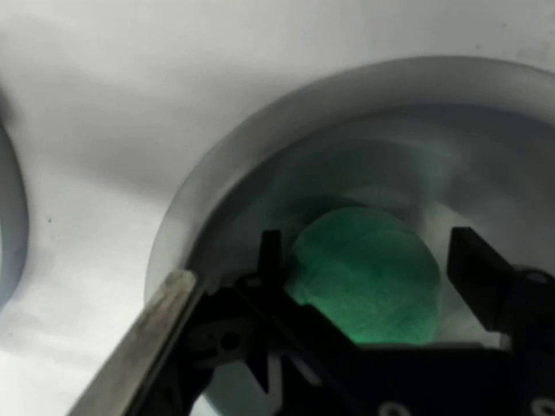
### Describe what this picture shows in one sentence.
A black robotic gripper is positioned around a round green object inside a grey bowl-like container on a white surface.

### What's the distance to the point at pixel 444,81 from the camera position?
12.1 centimetres

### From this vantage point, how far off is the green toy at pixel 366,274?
13.0 centimetres

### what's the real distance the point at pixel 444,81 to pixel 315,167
4.6 centimetres

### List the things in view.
Black gripper, round green object, grey bowl-like container, white surface, part of another grey object

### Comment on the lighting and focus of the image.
Dim inside the container, brighter surface, slightly blurry

